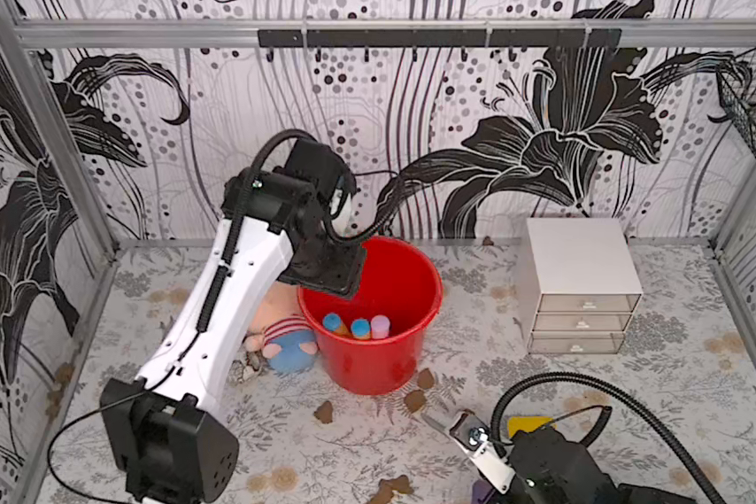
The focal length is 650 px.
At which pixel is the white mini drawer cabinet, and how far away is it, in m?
(580, 288), 0.972 m
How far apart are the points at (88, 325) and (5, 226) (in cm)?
27.9
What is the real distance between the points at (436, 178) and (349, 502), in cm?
58.7
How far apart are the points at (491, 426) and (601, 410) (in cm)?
11.0
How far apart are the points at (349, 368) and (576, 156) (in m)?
0.550
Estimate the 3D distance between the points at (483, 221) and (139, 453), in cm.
83.9
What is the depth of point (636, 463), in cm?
94.4
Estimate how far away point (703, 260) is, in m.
1.215
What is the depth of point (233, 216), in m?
0.582
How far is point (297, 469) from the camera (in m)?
0.945
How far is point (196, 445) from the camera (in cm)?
52.0
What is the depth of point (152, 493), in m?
0.596
